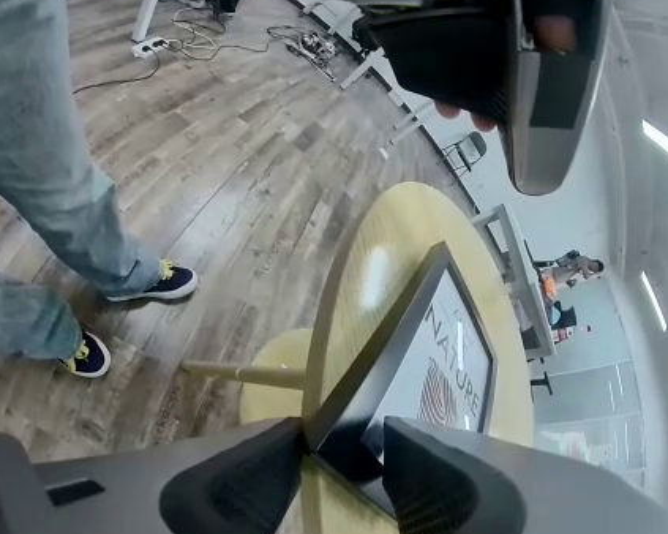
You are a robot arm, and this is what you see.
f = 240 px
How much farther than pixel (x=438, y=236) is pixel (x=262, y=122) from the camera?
Around 98.8 cm deeper.

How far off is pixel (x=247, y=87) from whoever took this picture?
126.0 cm from the camera.

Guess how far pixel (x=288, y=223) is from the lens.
The camera is 109.7 cm from pixel (x=288, y=223).

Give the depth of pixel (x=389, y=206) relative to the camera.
Estimated at 19.5 cm.

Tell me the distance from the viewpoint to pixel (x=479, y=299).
About 29.0 cm from the camera.

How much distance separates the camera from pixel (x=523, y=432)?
It's roughly 30.5 cm from the lens.

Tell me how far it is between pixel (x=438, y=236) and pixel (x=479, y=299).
Roughly 11.9 cm.

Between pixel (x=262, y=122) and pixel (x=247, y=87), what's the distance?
30.8 cm

